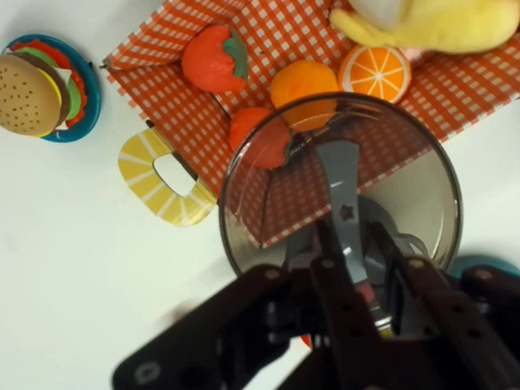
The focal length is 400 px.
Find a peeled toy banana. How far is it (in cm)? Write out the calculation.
Location: (453, 26)
Edges: (336, 26), (517, 26)
Size in pixels = 517 - 336 = 181 px
Real size ≈ 11.8 cm
Distance = focal length × real size / size in pixels = 400 × 11.8 / 181 = 26.1 cm
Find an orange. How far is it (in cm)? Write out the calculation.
Location: (374, 75)
Edges: (342, 62), (411, 80)
Size in pixels = √((411 - 342)² + (80 - 62)²) = 71 px
Real size ≈ 5.3 cm
Distance = focal length × real size / size in pixels = 400 × 5.3 / 71 = 29.9 cm
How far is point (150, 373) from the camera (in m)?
0.083
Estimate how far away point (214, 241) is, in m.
0.424
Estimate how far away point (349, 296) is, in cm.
10.3
